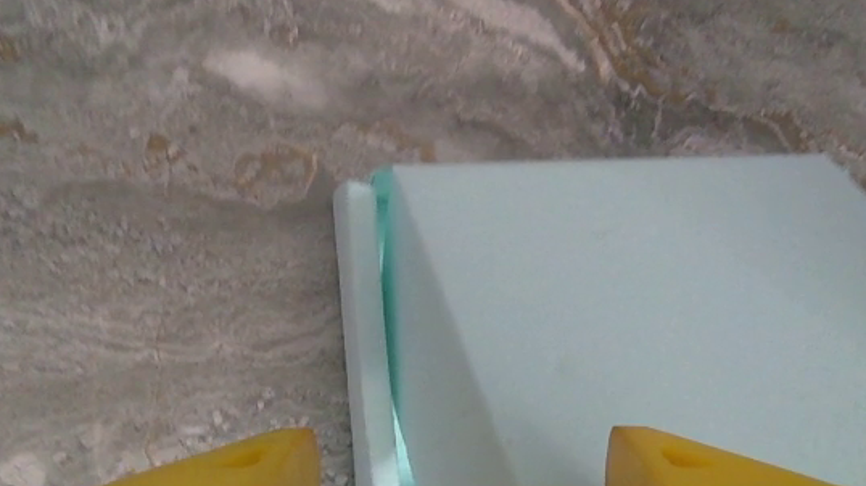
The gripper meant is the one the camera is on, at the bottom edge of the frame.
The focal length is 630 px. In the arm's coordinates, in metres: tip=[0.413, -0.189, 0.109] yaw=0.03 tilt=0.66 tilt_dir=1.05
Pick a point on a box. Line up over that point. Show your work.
Box: pixel (654, 325)
Spot straight below the gripper: (366, 402)
Gap right in the picture ~ 0.050 m
Gap up in the picture ~ 0.019 m
Picture right, in the arm's axes = (cos(yaw), sin(yaw)) = (cos(0.03), sin(0.03)) = (1.000, 0.030)
Picture up, in the arm's axes = (-sin(yaw), cos(yaw)) = (-0.030, 1.000)
Move = gap right * picture right + gap up * picture up = 0.050 * (1.000, 0.030) + 0.019 * (-0.030, 1.000) = (0.049, 0.021) m
New position = tip + move = (0.413, -0.189) + (0.049, 0.021) = (0.462, -0.168) m
Distance to move = sqrt(0.049**2 + 0.021**2) = 0.053 m
Already lined up (within 0.02 m)? 0.053 >= 0.02, so no
